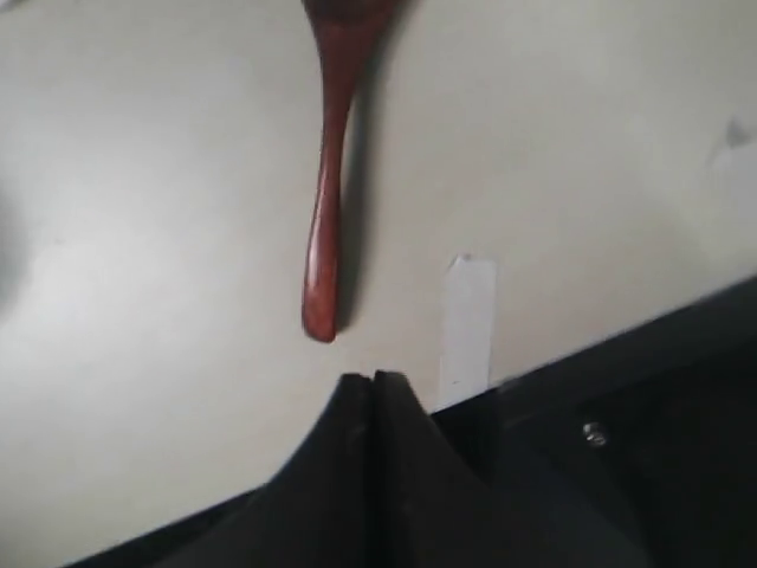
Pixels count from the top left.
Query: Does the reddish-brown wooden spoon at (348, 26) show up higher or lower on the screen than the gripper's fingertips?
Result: Higher.
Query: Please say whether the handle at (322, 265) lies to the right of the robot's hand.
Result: No.
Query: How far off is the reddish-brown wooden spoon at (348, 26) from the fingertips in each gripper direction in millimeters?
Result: 8 millimetres left, 76 millimetres up and 101 millimetres forward.
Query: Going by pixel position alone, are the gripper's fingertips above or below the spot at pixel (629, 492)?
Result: Above.
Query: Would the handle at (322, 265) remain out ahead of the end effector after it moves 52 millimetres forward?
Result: Yes.
